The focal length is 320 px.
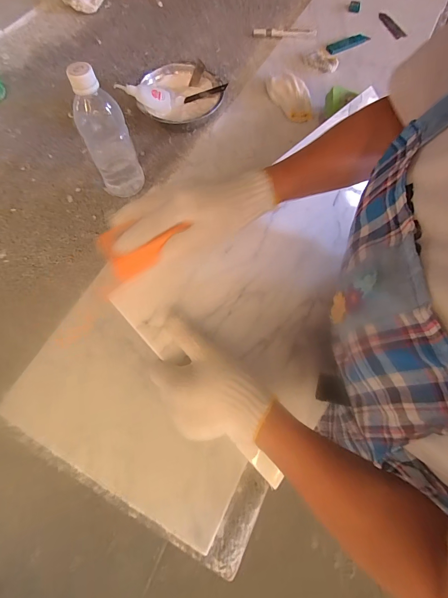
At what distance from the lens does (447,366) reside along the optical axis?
181 millimetres

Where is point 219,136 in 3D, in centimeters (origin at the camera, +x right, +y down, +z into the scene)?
(-0.9, -30.6, 56.7)

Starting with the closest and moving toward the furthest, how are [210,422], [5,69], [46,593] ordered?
1. [210,422]
2. [5,69]
3. [46,593]

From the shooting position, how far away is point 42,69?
0.623 metres

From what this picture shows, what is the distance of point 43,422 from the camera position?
0.409 meters

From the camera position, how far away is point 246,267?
410 millimetres

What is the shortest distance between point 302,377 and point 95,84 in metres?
0.455

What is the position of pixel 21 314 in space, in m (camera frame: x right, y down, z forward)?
(-0.286, 0.018, 0.455)

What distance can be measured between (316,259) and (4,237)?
1.593 ft

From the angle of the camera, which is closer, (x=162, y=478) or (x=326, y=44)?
(x=162, y=478)

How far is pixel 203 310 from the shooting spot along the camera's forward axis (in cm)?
37.8

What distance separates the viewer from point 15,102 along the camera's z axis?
57.9 cm

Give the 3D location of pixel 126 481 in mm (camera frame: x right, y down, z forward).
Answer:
(-113, 206, 394)

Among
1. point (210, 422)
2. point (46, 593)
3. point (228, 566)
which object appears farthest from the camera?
point (46, 593)

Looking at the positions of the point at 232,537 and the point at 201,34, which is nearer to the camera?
the point at 232,537

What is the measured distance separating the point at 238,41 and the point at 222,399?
778 mm

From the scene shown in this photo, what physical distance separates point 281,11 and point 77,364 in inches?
35.50

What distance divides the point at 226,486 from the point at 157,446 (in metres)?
0.092

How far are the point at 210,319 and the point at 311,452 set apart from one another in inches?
6.55

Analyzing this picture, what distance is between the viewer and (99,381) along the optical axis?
427mm

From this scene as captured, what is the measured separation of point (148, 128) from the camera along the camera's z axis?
58.9 centimetres

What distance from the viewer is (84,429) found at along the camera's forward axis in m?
0.408

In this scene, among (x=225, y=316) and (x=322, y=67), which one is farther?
(x=322, y=67)
